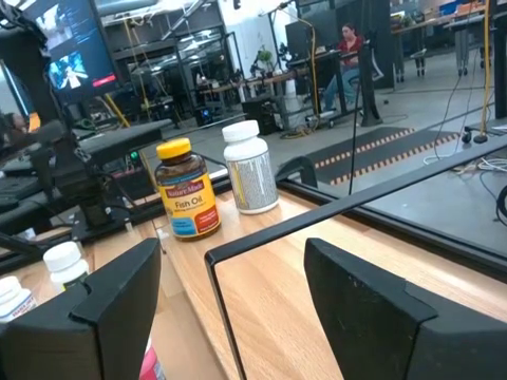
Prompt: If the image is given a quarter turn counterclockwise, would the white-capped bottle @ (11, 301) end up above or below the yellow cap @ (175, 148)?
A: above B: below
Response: B

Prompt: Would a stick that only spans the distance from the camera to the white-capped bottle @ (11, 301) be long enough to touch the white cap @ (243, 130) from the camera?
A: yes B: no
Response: B

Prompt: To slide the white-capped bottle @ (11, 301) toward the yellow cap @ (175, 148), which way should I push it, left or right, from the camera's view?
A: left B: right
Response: B

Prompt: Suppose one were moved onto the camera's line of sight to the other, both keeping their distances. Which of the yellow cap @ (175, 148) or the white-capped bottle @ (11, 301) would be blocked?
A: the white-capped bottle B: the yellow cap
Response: B

